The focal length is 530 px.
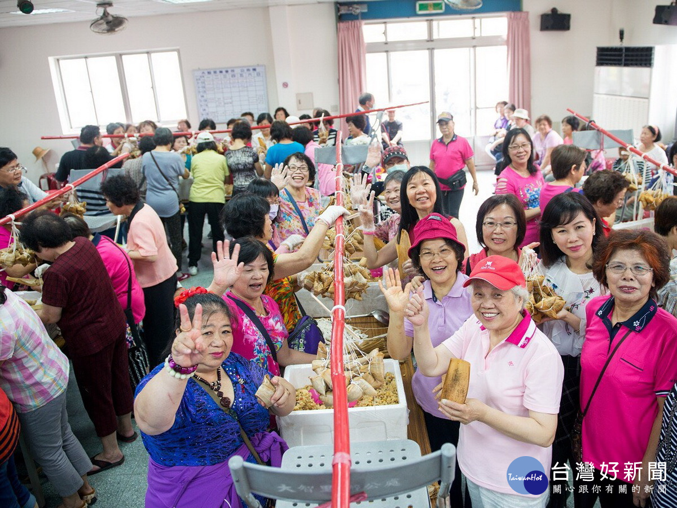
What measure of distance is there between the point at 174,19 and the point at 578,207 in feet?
30.4

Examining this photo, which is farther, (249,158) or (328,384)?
(249,158)

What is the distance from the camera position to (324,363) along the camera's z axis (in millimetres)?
1884

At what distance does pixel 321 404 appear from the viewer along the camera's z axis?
1876mm

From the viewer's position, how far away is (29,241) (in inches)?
100

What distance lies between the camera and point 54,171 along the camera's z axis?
10102mm

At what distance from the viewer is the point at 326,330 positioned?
2.30 metres

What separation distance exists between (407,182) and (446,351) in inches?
40.7

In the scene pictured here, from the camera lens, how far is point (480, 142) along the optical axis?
1047cm

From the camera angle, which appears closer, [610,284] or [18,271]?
[610,284]

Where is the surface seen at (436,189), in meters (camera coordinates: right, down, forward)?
(0.48, -0.31, 2.55)

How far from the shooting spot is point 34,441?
2.37m

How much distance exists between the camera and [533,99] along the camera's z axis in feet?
32.4

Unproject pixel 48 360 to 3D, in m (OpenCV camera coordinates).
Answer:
(-1.27, 0.47, 2.32)

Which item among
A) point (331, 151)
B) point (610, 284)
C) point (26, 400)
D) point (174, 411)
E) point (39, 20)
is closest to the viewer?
point (174, 411)

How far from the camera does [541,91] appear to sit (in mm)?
9836

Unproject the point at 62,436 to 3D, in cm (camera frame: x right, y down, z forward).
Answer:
(-131, 87, 251)

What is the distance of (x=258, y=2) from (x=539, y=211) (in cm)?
720

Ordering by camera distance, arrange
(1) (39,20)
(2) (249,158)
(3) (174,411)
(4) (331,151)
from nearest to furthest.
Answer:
(3) (174,411) → (4) (331,151) → (2) (249,158) → (1) (39,20)

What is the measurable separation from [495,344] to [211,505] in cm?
97

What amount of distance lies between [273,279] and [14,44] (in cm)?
1009

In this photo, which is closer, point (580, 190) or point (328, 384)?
point (328, 384)

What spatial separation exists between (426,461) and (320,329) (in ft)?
4.55
